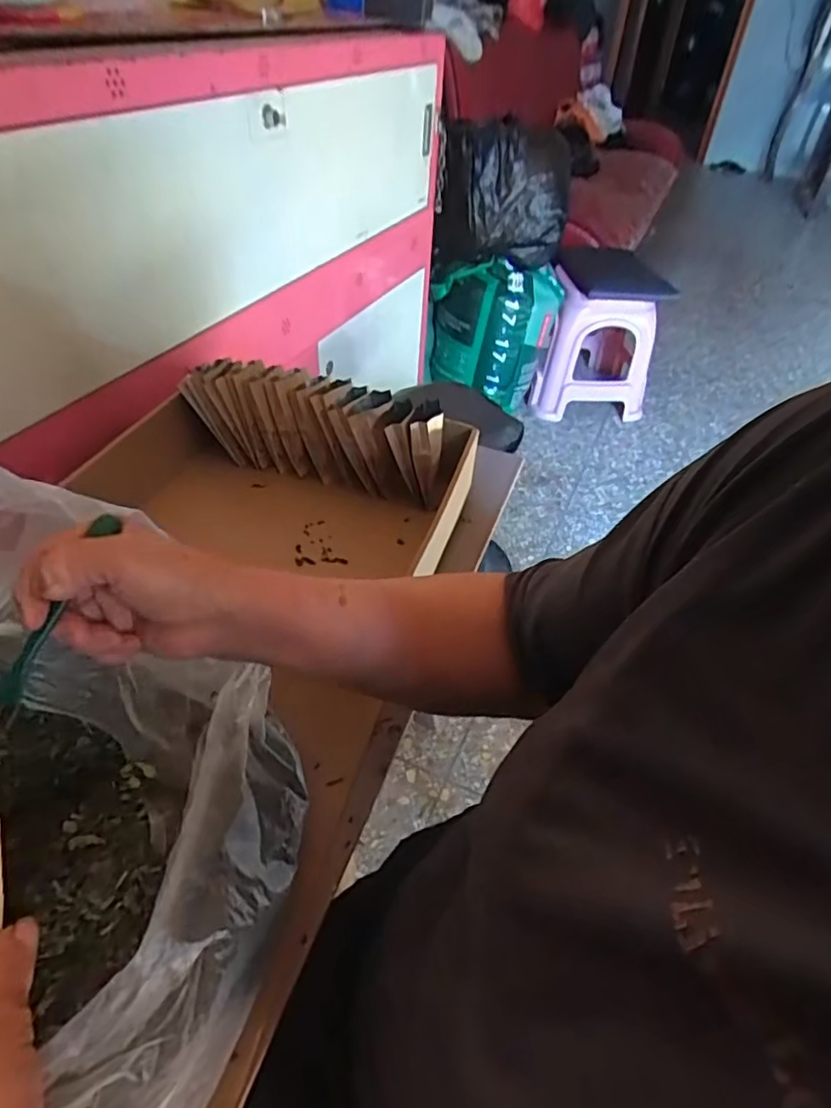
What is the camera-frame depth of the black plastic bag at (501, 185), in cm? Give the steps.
Opposite edges: (512, 118), (513, 263)
Physical size across the line of sight ≈ 35.5 cm
Size in the image = √((513 − 512)² + (263 − 118)²) = 145 px
Focal length ≈ 610 px
Distance = focal length × physical size ÷ size in the image = 610 × 35.5 ÷ 145 = 149.3 cm
